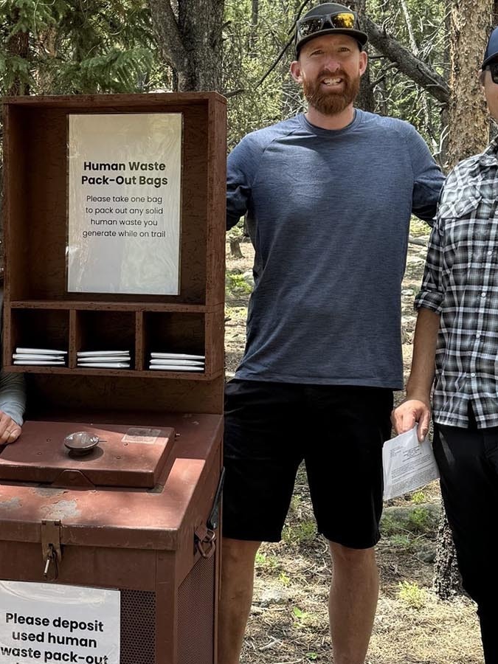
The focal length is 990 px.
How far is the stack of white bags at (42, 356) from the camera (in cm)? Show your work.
Edges: (12, 355), (66, 358)
Real size ≈ 16.6 cm
Size in pixels = √((66 - 12)² + (358 - 355)²) = 54 px
Depth = focal length × real size / size in pixels = 990 × 16.6 / 54 = 304.3 cm
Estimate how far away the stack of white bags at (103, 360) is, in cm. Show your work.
Edges: (76, 359), (131, 359)
Real size ≈ 16.5 cm
Size in pixels = 131 - 76 = 55 px
Depth = focal length × real size / size in pixels = 990 × 16.5 / 55 = 297.0 cm
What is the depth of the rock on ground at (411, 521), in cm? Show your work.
Edges: (382, 517), (440, 519)
Real size ≈ 36.2 cm
Size in pixels = √((440 - 382)² + (519 - 517)²) = 58 px
Depth = focal length × real size / size in pixels = 990 × 36.2 / 58 = 617.9 cm
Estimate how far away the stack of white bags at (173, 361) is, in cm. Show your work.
Edges: (148, 361), (204, 364)
Real size ≈ 16.9 cm
Size in pixels = √((204 - 148)² + (364 - 361)²) = 56 px
Depth = focal length × real size / size in pixels = 990 × 16.9 / 56 = 298.8 cm
